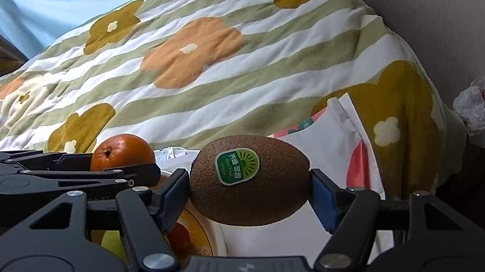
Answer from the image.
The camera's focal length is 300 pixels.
How wide is the kiwi @ <249, 196> from the gripper's point of view? Reply in plain English.
About 5.3cm across.
I need the actual distance from the kiwi @ <249, 196> to the plastic bag @ <482, 105>, not the on-screen one. Reply in plain English.
About 63.7cm.
When you look at this picture and think about how far things are from the camera, which would you say is nearer, the plastic bag @ <482, 105> or the kiwi @ <249, 196>? Reply in plain English.
the kiwi
